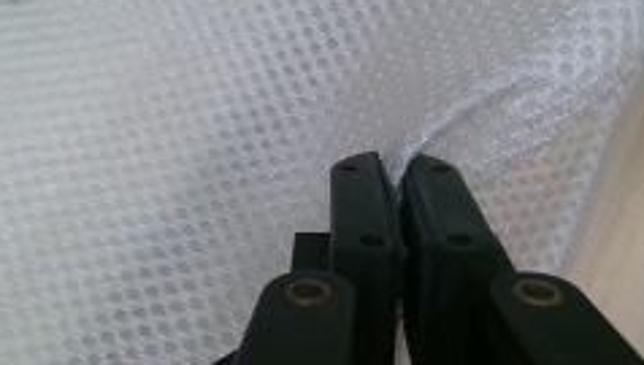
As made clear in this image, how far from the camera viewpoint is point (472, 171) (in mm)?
109

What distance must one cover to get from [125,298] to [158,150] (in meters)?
0.038

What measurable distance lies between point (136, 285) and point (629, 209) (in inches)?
4.66

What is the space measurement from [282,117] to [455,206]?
6.8cm

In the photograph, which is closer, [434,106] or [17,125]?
[434,106]

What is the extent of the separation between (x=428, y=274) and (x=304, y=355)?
0.025 meters

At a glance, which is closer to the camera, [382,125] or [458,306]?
[458,306]

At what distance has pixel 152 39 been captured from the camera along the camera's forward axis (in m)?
0.164

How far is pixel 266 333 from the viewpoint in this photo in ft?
0.219

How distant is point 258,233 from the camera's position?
0.136 meters

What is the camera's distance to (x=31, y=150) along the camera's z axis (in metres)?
0.149

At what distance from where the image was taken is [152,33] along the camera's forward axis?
0.540ft

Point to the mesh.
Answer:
[115,109]

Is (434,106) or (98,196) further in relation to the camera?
(98,196)

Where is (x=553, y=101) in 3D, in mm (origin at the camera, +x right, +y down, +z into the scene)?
(42, -15, 105)

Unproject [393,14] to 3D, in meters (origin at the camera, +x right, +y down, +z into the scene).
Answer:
(0.016, -0.037, 0.132)

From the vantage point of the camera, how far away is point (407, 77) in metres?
0.124

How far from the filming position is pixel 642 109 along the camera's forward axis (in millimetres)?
149
